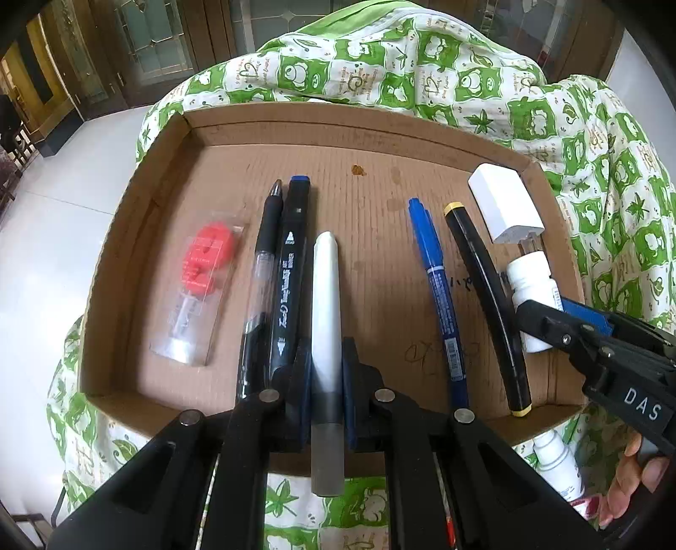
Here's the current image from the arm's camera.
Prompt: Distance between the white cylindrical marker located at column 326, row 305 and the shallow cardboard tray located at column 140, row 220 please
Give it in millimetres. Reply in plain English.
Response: The vector from the white cylindrical marker located at column 326, row 305 to the shallow cardboard tray located at column 140, row 220 has a length of 127 millimetres.

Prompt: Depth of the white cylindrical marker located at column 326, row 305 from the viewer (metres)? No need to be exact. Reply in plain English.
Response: The depth of the white cylindrical marker located at column 326, row 305 is 0.12 metres.

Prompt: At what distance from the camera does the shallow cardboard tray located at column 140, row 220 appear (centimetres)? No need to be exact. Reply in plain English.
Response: The camera is separated from the shallow cardboard tray located at column 140, row 220 by 13 centimetres.

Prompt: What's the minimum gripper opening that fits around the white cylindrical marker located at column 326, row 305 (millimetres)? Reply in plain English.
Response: The white cylindrical marker located at column 326, row 305 is roughly 12 millimetres across.

